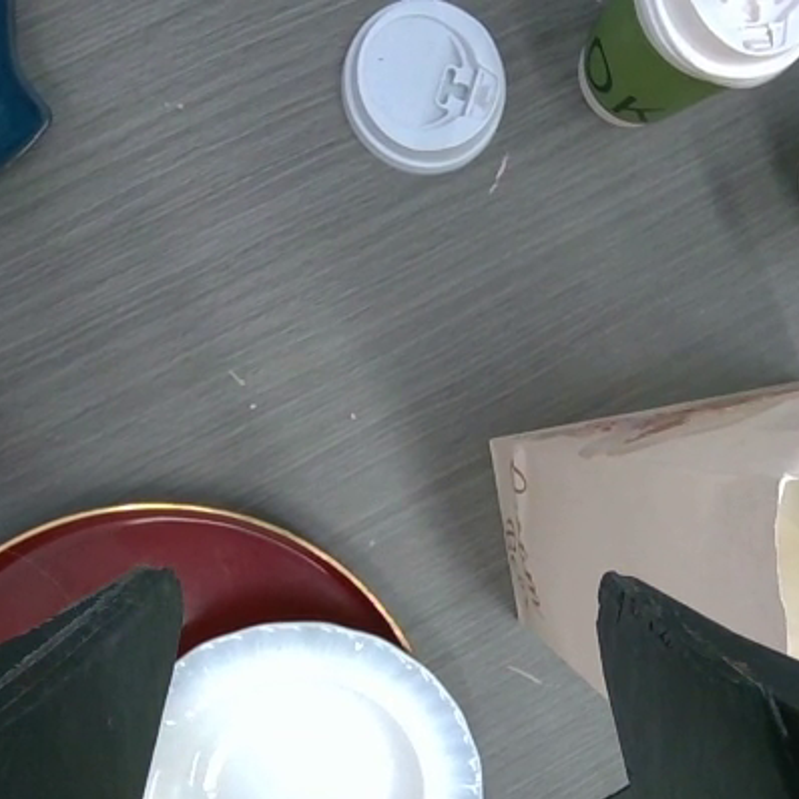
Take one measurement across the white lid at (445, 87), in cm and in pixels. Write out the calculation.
Actual size: about 8.5 cm
Endpoints: (344, 87), (504, 87)
Size in pixels = 504 - 344 = 160 px
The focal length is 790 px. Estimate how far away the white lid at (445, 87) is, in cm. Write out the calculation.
Depth = focal length * actual size / size in pixels = 790 * 8.5 / 160 = 42.0 cm
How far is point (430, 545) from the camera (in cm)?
45.9
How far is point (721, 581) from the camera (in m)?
0.228
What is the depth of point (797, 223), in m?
0.475
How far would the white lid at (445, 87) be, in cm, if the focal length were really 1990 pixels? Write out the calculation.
Depth = focal length * actual size / size in pixels = 1990 * 8.5 / 160 = 105.7 cm
